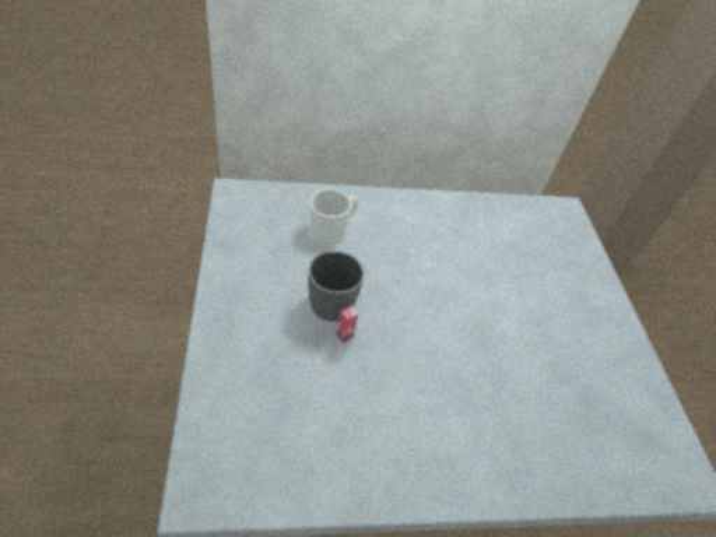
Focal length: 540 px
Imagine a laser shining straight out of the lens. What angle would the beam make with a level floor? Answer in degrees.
approx. 48°
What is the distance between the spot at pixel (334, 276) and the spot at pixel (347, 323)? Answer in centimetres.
approx. 11.4 centimetres
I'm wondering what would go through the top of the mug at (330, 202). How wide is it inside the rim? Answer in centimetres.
approx. 6.6 centimetres
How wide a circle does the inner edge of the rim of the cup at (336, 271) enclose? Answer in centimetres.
approx. 7.8 centimetres
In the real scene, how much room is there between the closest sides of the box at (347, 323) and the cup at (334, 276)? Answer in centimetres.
approx. 1.4 centimetres
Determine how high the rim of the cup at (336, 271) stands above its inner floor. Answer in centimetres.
approx. 8.0 centimetres
